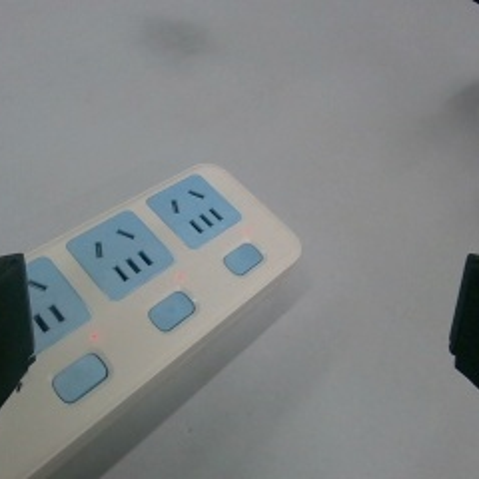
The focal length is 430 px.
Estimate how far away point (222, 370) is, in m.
0.193
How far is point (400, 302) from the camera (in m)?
0.234
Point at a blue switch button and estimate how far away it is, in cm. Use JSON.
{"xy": [82, 376], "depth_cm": 15.1}
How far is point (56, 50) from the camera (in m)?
0.296
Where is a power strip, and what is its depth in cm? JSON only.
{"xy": [144, 282], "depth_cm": 17.6}
